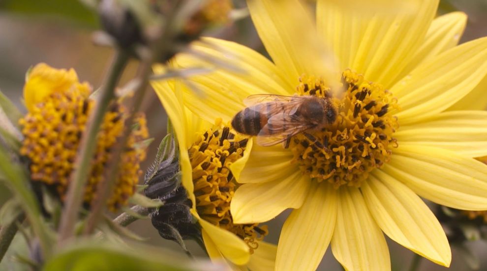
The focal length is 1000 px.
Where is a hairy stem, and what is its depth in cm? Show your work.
Location: (90, 148)
Edges: (60, 241), (121, 50)
Apparent size = sqrt((121 - 60)^2 + (241 - 50)^2) = 201 px
Actual size: about 2.2 cm
Depth = focal length * actual size / apparent size = 1000 * 2.2 / 201 = 10.9 cm
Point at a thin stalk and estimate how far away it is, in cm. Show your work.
Location: (136, 104)
Edges: (87, 233), (170, 17)
Apparent size = sqrt((170 - 87)^2 + (233 - 17)^2) = 231 px
Actual size: about 2.5 cm
Depth = focal length * actual size / apparent size = 1000 * 2.5 / 231 = 10.8 cm
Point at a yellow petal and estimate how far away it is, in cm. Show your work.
Location: (178, 127)
Edges: (167, 81), (194, 208)
Apparent size = sqrt((194 - 167)^2 + (208 - 81)^2) = 130 px
Actual size: about 1.8 cm
Depth = focal length * actual size / apparent size = 1000 * 1.8 / 130 = 13.8 cm
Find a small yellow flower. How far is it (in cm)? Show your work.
Location: (66, 130)
Edges: (26, 82), (132, 193)
Apparent size = sqrt((132 - 26)^2 + (193 - 82)^2) = 153 px
Actual size: about 1.9 cm
Depth = focal length * actual size / apparent size = 1000 * 1.9 / 153 = 12.4 cm
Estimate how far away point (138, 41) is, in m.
0.11
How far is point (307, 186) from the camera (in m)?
0.16
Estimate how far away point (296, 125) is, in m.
0.15
